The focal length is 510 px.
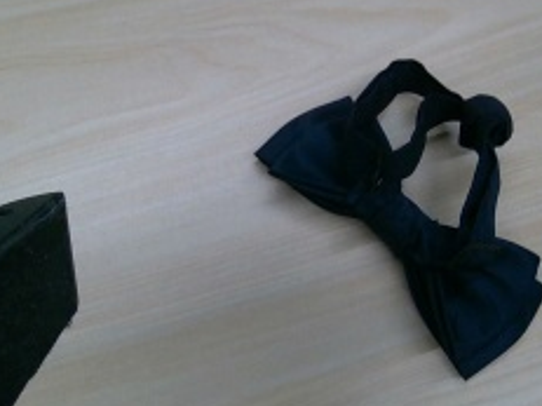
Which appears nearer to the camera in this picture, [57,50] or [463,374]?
[463,374]

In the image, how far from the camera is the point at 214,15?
23.2 cm

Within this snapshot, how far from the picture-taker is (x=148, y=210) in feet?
0.66

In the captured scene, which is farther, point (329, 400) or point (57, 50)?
point (57, 50)

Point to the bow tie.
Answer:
[407, 214]

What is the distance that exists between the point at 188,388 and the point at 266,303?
0.133 ft

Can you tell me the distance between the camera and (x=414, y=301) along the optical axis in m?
0.19

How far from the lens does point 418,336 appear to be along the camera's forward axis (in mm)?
188

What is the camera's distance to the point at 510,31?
0.773ft

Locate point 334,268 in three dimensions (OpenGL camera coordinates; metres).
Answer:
(0.024, -0.025, -0.195)

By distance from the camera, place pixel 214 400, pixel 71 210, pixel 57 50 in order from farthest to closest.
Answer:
pixel 57 50
pixel 71 210
pixel 214 400

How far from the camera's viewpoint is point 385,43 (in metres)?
0.23

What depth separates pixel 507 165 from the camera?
0.21m

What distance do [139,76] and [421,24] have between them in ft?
0.42

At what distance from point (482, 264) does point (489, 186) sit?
0.03 metres

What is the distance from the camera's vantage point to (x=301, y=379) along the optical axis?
18.1 centimetres

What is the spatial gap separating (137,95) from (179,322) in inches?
3.82

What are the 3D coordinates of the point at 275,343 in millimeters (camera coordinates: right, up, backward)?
(2, -51, -185)
